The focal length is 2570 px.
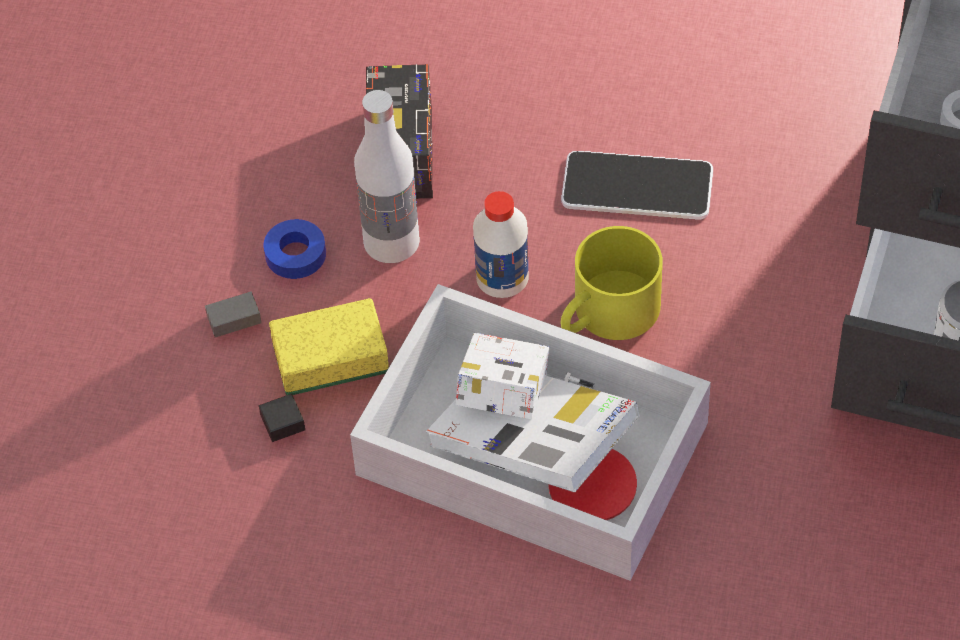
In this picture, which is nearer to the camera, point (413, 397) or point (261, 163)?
point (413, 397)

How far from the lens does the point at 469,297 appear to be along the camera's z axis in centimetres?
262.2

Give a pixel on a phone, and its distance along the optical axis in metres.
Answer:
(637, 185), 2.783 metres

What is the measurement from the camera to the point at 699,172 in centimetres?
279.1

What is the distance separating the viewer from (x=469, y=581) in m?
2.517

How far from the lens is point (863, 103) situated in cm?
285.0

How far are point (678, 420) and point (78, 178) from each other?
2.448ft

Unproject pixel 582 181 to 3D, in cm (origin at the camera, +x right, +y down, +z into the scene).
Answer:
(11.1, -15.0, 278.9)

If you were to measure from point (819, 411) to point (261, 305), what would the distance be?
0.594 m

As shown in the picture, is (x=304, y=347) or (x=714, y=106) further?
(x=714, y=106)

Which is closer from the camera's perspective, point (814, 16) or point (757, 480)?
point (757, 480)

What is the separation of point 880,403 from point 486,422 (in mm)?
395

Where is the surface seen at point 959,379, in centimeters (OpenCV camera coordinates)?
(46.6, 5.8, 250.3)

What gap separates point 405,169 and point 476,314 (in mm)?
166

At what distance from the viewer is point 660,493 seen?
2.504 metres

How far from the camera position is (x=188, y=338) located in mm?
2696

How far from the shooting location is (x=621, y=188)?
2782 millimetres

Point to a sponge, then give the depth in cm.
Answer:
(329, 347), 263.5 cm

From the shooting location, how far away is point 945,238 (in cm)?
232.2
